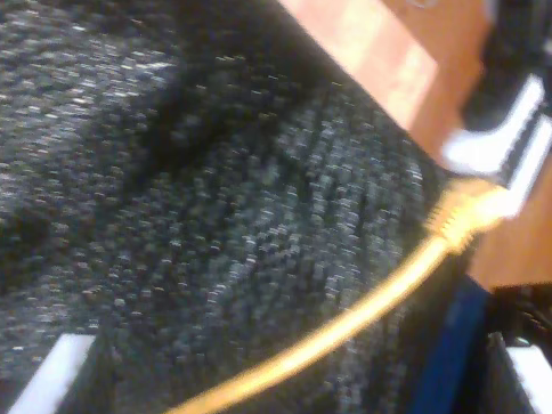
**Question:** What is the depth value of pixel (47,282) (centimetres)? Answer in JSON.
**Answer:** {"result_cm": 42.3}

**Question:** Distance of pixel (391,21) from the lens (centimetres)? Answer in JSON.
**Answer:** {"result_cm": 74.5}

**Question:** Tell me how far into the scene pixel (241,10) sits, measured from the camera. Give it in centimetres. Answer in JSON.
**Answer:** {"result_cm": 51.3}

**Question:** How far is pixel (381,153) from pixel (47,282) (centimetres)? Answer in JSON.
**Answer:** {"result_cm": 28.7}

**Question:** Pixel (511,305) vs pixel (386,373): how much deeper into the scene is the first (centimetres)? Answer in JSON.
**Answer:** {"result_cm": 12.4}

**Question:** Estimate the real-world distance between pixel (386,373) and pixel (241,10). Give it in centimetres. Answer in JSON.
**Answer:** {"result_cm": 30.5}

**Question:** Distance of pixel (381,153) from the lens (centimetres)? Answer in JSON.
**Answer:** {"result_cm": 57.8}

**Question:** What is the distance between the camera and pixel (318,392) (centimetres)? Answer in JSON.
**Answer:** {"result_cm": 52.3}

